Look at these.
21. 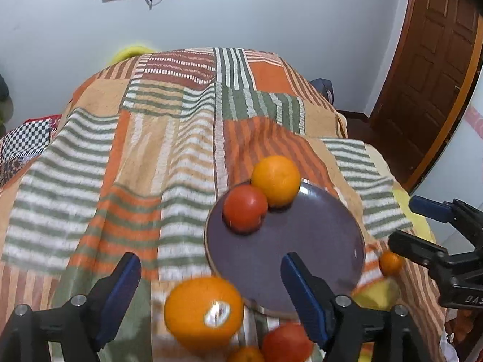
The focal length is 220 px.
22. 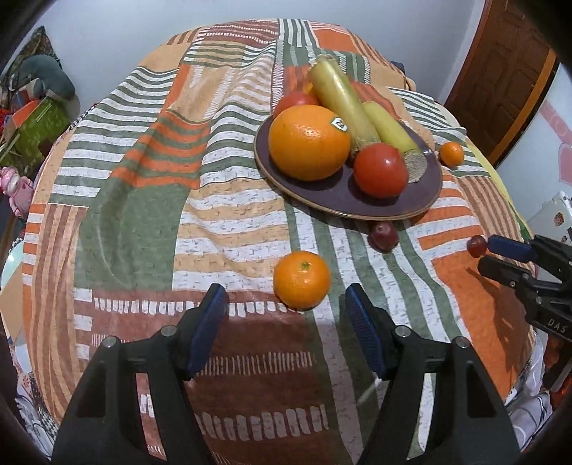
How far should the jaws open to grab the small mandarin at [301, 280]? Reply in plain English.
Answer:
A grasp on the small mandarin at [301, 280] requires a jaw opening of about 3.3 cm.
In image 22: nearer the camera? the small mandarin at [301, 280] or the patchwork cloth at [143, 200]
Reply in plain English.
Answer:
Between the small mandarin at [301, 280] and the patchwork cloth at [143, 200], the lens is nearest to the small mandarin.
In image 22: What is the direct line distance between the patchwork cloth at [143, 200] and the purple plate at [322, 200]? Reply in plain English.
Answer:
The distance from the patchwork cloth at [143, 200] to the purple plate at [322, 200] is 14.9 cm.
